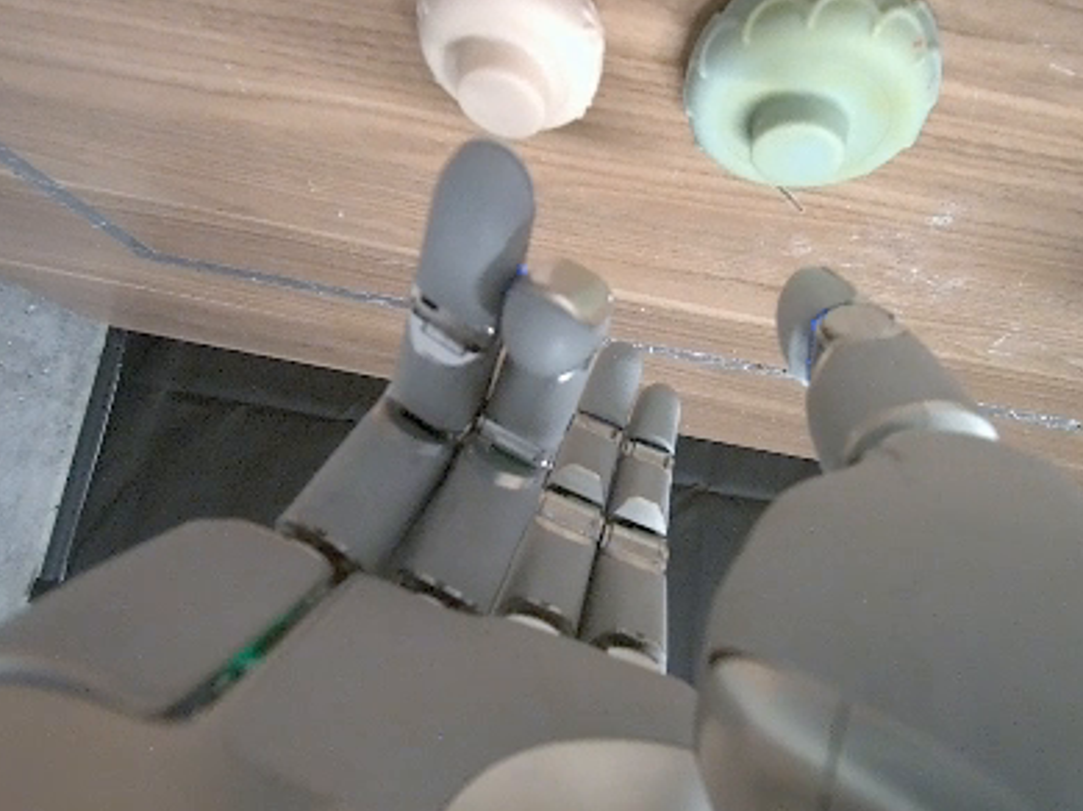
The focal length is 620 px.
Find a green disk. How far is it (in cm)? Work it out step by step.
Position in the image: (815, 73)
Edge pixels: (687, 76), (939, 76)
Apparent size = 939 - 687 = 252 px
Actual size ~ 6.1 cm
Distance = focal length * actual size / apparent size = 620 * 6.1 / 252 = 15.0 cm
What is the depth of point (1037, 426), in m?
0.43
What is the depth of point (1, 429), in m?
0.58
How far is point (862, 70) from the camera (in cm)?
14.6
